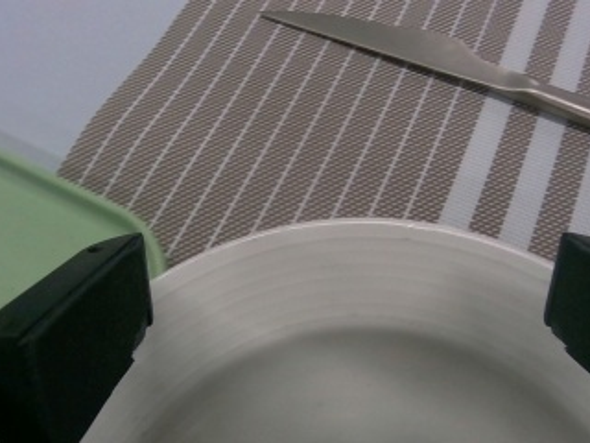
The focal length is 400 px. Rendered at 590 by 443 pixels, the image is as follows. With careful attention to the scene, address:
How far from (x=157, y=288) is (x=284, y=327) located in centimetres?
3.8

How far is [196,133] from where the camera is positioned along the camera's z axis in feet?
0.571

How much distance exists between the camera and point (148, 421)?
11.0 centimetres

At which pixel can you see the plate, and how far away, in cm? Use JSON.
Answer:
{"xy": [362, 360], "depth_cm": 11.9}

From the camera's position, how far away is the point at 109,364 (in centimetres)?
7.4

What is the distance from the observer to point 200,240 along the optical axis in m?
0.157

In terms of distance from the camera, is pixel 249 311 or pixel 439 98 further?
pixel 439 98

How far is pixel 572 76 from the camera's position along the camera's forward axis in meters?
0.169

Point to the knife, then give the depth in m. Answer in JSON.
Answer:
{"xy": [472, 71], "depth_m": 0.170}

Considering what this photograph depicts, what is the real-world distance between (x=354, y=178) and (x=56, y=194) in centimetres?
12.0

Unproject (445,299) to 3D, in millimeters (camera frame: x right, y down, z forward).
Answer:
(43, 22, 112)

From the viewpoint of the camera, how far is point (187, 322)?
4.49 inches

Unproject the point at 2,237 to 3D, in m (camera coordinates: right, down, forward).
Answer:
(-0.116, 0.006, 0.162)

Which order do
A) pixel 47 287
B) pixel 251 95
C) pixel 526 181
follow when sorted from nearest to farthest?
pixel 47 287 → pixel 526 181 → pixel 251 95

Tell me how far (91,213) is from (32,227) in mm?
26

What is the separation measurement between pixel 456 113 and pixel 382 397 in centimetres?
11.7

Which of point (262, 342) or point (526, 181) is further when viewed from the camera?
point (526, 181)

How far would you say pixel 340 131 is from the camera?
0.169 metres

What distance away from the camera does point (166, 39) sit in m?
0.194
